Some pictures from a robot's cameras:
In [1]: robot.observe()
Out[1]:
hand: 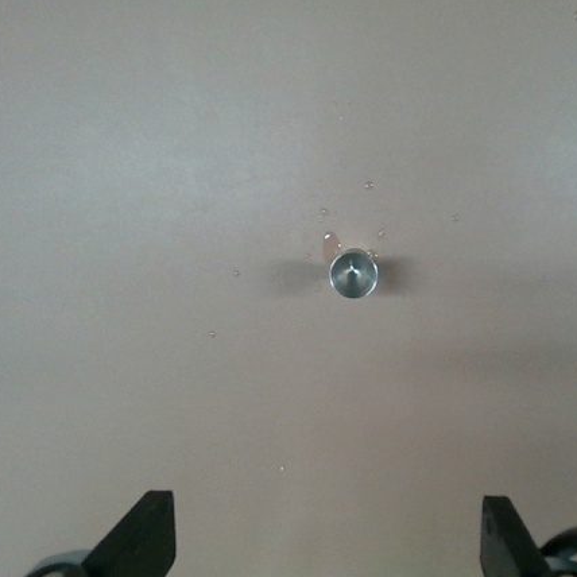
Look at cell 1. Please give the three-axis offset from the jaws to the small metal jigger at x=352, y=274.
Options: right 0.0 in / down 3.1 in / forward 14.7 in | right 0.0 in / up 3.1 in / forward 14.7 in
right 0.0 in / up 3.1 in / forward 14.7 in
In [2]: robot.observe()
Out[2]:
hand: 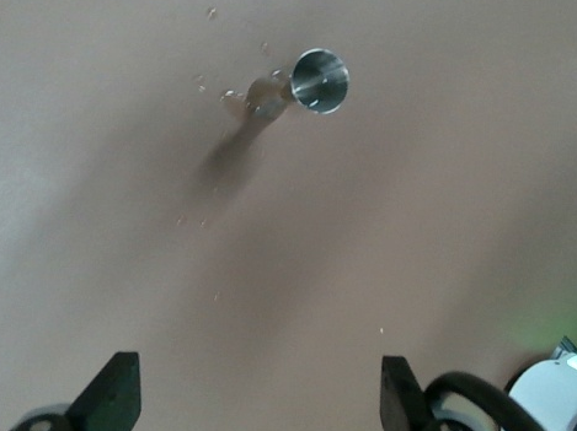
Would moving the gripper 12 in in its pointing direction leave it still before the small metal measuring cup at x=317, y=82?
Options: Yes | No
No
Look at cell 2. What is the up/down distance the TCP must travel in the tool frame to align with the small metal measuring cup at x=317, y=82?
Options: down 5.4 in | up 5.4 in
up 5.4 in
